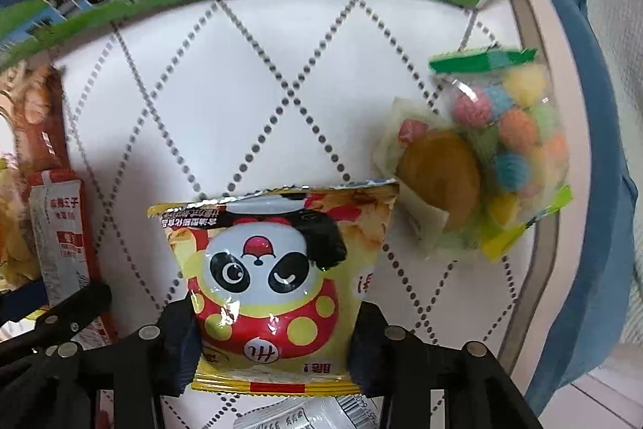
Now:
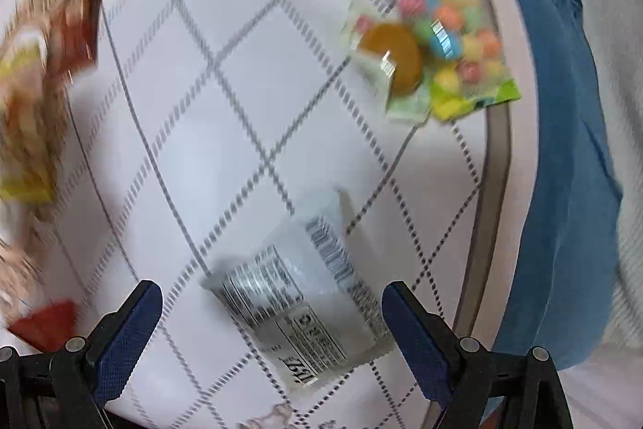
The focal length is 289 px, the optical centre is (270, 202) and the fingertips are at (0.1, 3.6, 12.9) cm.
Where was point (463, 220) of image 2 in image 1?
[494, 335]
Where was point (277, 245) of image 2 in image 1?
[308, 412]
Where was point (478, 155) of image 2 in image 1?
[520, 271]
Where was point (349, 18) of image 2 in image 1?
[388, 124]
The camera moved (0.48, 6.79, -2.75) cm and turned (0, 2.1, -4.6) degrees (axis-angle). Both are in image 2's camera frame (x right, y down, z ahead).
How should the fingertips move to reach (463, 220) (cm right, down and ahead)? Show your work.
Same point in image 1: (494, 335)
Lens distortion: too large to triangulate
Estimated depth ≈ 13.9 cm
Right of the camera ≈ 11.1 cm
Down from the camera ≈ 1.1 cm
From the fingertips = (right, down, depth) - fingertips = (11.1, 1.1, 13.9) - (0.1, 3.6, 12.9) = (11.0, -2.5, 1.0) cm
Between the fingers? no
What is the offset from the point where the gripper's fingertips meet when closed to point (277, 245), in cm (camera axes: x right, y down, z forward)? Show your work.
Same point in image 1: (308, 412)
Lens distortion: too large to triangulate
Estimated depth ≈ 13.9 cm
Right of the camera = (x - centre x) × depth / focal length = (277 - 270) × 13.9 / 289 = 0.3 cm
Down from the camera = (y - centre y) × depth / focal length = (245 - 202) × 13.9 / 289 = 2.1 cm
From the fingertips = (right, down, depth) - fingertips = (0.3, 2.1, 13.9) - (0.1, 3.6, 12.9) = (0.2, -1.5, 1.0) cm
Between the fingers? maybe
